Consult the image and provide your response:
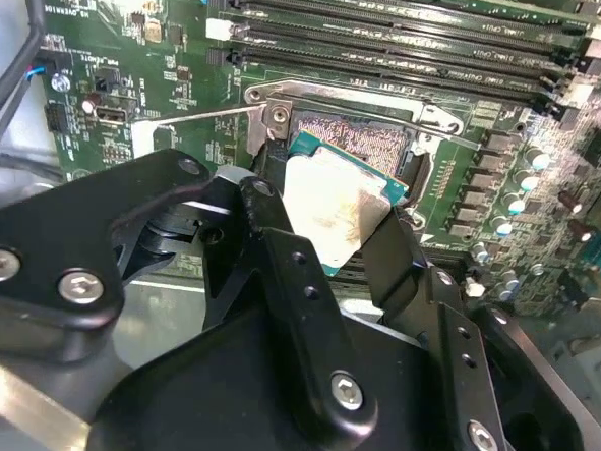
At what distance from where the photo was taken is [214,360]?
0.211 ft

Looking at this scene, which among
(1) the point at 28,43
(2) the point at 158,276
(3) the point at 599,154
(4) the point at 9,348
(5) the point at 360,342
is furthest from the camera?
(2) the point at 158,276

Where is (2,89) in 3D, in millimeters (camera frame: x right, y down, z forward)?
(-110, -50, 148)

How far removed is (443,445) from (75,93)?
199mm

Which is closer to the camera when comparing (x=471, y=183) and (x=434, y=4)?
(x=434, y=4)

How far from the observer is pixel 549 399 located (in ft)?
0.291

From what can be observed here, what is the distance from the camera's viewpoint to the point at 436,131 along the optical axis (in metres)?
0.186

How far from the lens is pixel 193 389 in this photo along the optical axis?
5.9cm

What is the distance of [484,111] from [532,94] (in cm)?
2.0

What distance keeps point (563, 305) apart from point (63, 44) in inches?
12.08

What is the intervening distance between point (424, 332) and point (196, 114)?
0.461ft

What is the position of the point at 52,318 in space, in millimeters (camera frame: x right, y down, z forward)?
(-34, 13, 55)

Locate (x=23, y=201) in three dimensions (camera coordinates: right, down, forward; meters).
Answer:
(-0.048, -0.004, 0.069)

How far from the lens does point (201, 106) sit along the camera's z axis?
0.186m

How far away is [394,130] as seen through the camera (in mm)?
188

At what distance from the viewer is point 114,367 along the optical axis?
0.203ft

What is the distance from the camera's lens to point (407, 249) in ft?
0.424

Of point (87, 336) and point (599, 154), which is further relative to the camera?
point (599, 154)

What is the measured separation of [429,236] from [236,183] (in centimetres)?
14.4

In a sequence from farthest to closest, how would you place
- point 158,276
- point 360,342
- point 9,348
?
point 158,276 → point 360,342 → point 9,348

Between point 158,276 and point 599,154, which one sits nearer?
point 599,154

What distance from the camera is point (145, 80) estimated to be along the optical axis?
0.591ft

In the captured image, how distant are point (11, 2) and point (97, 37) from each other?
0.142 feet
